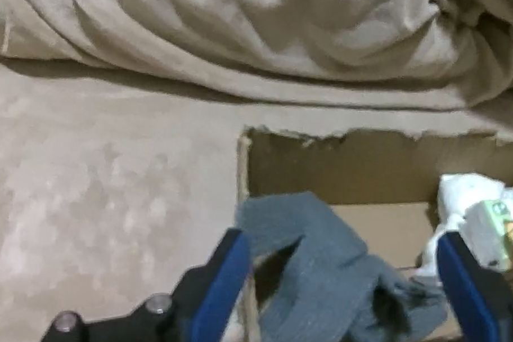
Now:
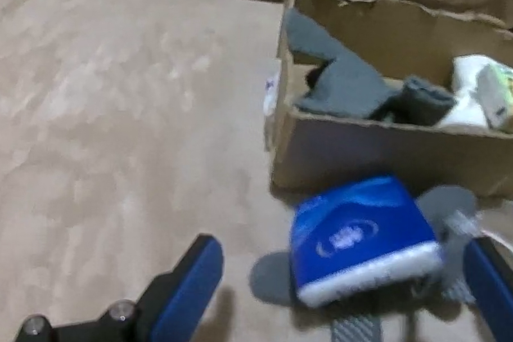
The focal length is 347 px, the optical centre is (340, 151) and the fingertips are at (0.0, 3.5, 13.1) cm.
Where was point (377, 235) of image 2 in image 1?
out of view
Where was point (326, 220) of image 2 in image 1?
out of view
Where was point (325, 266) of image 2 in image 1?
out of view
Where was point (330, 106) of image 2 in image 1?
[301, 329]
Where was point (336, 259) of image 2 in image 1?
out of view
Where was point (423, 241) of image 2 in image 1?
out of view
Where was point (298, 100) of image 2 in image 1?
[265, 337]
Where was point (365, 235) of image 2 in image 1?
out of view
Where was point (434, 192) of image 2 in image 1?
out of view
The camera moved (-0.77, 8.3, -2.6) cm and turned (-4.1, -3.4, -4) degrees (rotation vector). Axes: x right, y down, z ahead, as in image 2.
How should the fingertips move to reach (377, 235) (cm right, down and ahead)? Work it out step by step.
Same point in image 1: out of view, so can't triangulate
Depth by eye ~ 12.7 cm
Right of the camera = (x - centre x) * depth / focal length = (377 - 340) * 12.7 / 347 = 1.4 cm
Down from the camera = (y - centre y) * depth / focal length = (235 - 151) * 12.7 / 347 = 3.1 cm
From the fingertips = (right, down, depth) - fingertips = (1.4, 3.1, 12.7) - (0.0, 3.5, 13.1) = (1.4, -0.4, -0.4) cm
Between the fingers? yes
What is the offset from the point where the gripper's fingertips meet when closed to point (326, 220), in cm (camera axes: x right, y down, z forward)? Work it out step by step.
Same point in image 1: out of view, so can't triangulate
Depth by eye ~ 14.7 cm
Right of the camera = (x - centre x) * depth / focal length = (326 - 340) * 14.7 / 347 = -0.6 cm
Down from the camera = (y - centre y) * depth / focal length = (220 - 151) * 14.7 / 347 = 2.9 cm
From the fingertips = (right, down, depth) - fingertips = (-0.6, 2.9, 14.7) - (0.0, 3.5, 13.1) = (-0.6, -0.6, 1.6) cm
Between the fingers? no
